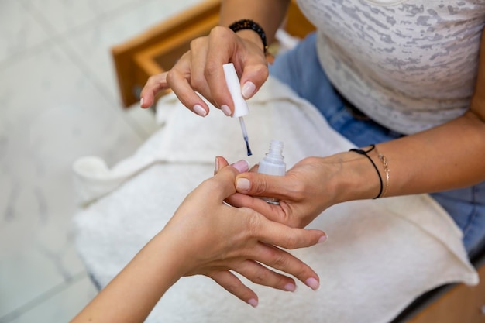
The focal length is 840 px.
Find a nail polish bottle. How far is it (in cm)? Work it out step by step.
Location: (273, 165)
Endpoints: (270, 203), (275, 140)
Span in pixels = √((275 - 270)² + (203 - 140)²) = 63 px
Real span ≈ 5.3 cm
Depth = focal length · real span / span in pixels = 840 · 5.3 / 63 = 70.7 cm
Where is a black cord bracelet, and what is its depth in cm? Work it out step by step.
Location: (373, 164)
Endpoints: (365, 150), (380, 197)
Span in pixels = √((380 - 365)² + (197 - 150)²) = 49 px
Real span ≈ 4.5 cm
Depth = focal length · real span / span in pixels = 840 · 4.5 / 49 = 77.1 cm
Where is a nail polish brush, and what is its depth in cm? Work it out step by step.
Location: (237, 100)
Endpoints: (228, 63), (250, 155)
Span in pixels = √((250 - 228)² + (155 - 63)²) = 95 px
Real span ≈ 8.0 cm
Depth = focal length · real span / span in pixels = 840 · 8.0 / 95 = 70.7 cm
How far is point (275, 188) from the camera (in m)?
0.691
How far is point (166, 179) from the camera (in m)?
0.839
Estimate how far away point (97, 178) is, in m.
0.844
